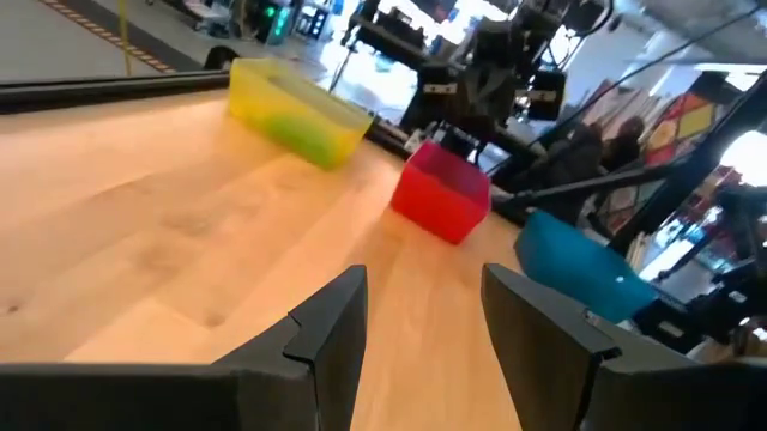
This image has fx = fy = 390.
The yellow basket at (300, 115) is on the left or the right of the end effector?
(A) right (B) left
(B)
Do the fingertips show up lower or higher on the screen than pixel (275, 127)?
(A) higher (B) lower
(B)
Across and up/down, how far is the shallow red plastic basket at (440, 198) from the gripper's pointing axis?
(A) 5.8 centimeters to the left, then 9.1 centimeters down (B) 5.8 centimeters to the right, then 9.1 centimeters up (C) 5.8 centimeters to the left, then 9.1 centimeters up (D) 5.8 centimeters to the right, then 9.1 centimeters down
(D)
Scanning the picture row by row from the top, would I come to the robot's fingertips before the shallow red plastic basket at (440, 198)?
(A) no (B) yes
(A)
